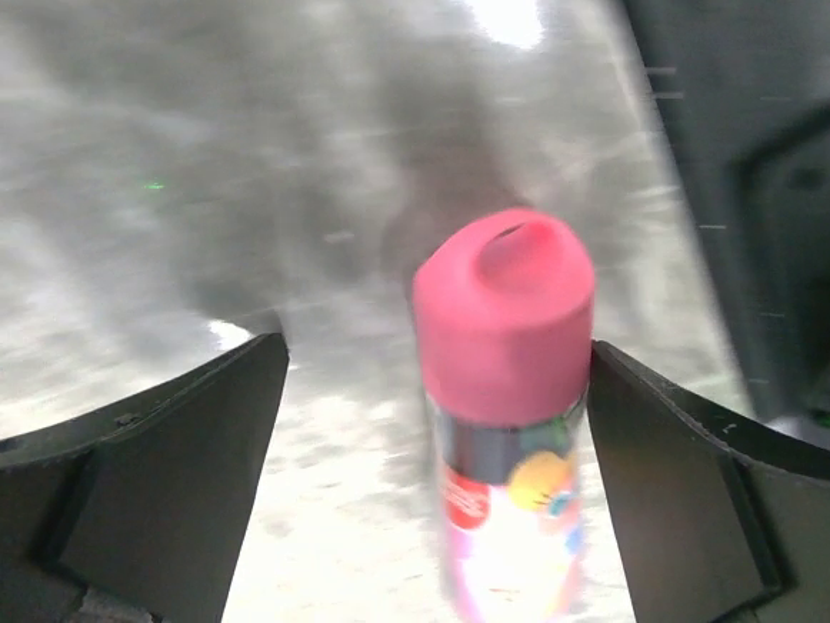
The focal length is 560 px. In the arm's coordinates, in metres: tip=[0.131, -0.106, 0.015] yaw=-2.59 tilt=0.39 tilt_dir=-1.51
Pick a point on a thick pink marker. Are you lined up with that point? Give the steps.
Thick pink marker: pixel (503, 316)
Spot straight below the gripper: (433, 350)
Error right in the picture ~ 0.014 m
Error up in the picture ~ 0.021 m
Picture right, in the arm's axes = (cos(yaw), sin(yaw)) = (cos(-2.59), sin(-2.59)) = (-0.852, -0.524)
Picture up, in the arm's axes = (-sin(yaw), cos(yaw)) = (0.524, -0.852)
Move = error right * picture right + error up * picture up = 0.014 * (-0.852, -0.524) + 0.021 * (0.524, -0.852) = (-0.001, -0.025) m
Goal = tip + move = (0.131, -0.106) + (-0.001, -0.025) = (0.130, -0.131) m
Distance to move = sqrt((-0.001)**2 + (-0.025)**2) = 0.025 m
Lined up (within 0.02 m)? 0.025 >= 0.02, so no
